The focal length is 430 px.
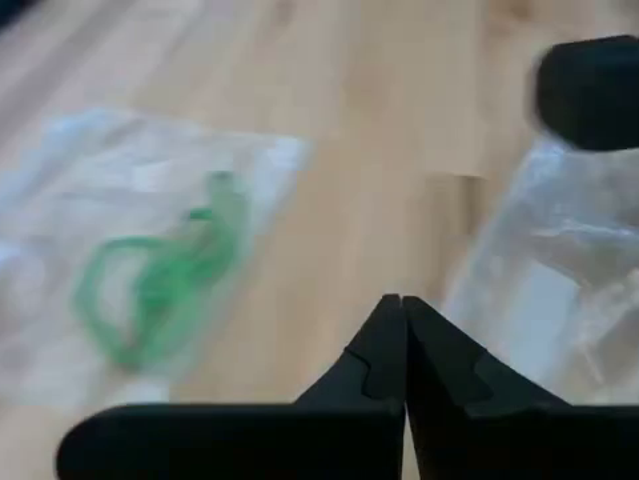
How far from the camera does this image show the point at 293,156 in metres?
0.244

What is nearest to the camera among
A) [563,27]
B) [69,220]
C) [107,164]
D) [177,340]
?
[177,340]

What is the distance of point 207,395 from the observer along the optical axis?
16.9 centimetres

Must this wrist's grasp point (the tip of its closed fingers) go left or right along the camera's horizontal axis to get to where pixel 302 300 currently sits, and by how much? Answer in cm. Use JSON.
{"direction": "left", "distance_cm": 2.8}

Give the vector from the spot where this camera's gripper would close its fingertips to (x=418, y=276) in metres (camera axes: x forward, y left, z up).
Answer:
(0.082, -0.023, 0.004)

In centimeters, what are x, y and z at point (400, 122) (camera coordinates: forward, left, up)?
(25.3, -4.8, 7.0)

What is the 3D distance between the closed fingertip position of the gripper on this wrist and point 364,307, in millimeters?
77

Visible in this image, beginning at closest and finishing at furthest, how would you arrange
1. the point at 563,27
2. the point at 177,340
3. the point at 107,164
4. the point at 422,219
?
the point at 177,340
the point at 422,219
the point at 107,164
the point at 563,27

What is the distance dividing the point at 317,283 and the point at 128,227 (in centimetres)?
10.2

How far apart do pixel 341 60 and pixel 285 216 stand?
0.461 ft

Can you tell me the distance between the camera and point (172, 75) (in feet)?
1.000

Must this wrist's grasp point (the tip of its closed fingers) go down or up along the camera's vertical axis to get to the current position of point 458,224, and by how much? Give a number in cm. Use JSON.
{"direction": "up", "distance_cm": 2.8}

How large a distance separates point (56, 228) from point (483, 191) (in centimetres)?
21.8

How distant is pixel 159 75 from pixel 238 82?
0.058 metres

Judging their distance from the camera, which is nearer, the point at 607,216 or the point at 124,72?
the point at 607,216

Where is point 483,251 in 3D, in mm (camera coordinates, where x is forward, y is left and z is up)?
(194, -77, -5)

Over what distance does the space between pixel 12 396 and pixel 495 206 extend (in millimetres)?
223

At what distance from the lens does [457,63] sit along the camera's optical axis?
28.5 centimetres

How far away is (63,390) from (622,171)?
0.918ft

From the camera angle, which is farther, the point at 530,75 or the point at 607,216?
the point at 530,75

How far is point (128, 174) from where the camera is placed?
0.249 meters

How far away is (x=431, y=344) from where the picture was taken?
7.6 cm

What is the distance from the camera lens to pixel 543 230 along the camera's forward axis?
0.647 feet

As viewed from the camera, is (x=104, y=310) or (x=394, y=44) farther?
(x=394, y=44)

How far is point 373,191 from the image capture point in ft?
0.730

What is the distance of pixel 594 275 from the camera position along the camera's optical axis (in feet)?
0.590

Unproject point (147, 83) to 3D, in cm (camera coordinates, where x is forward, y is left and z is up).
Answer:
(30.2, 11.4, 10.5)
